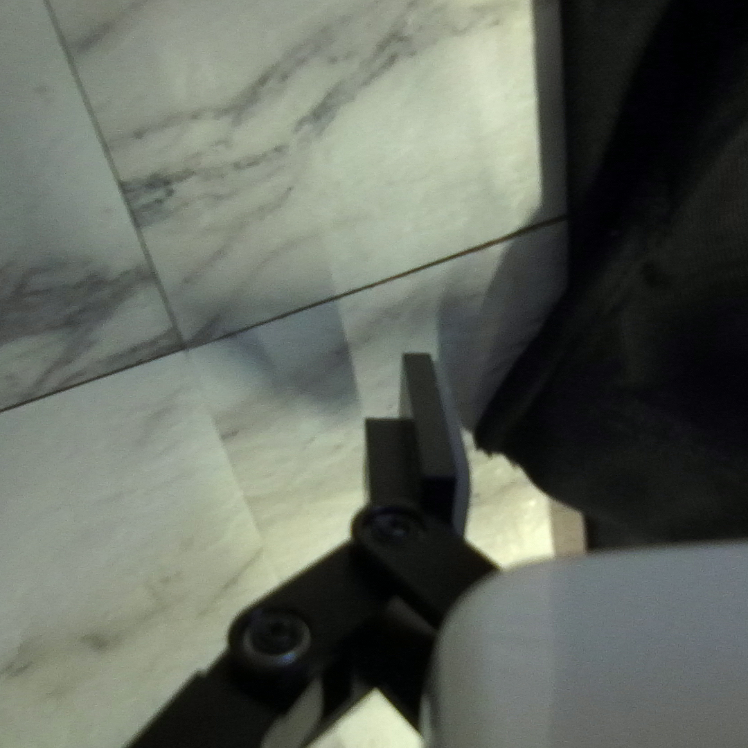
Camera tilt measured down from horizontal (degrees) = 74°
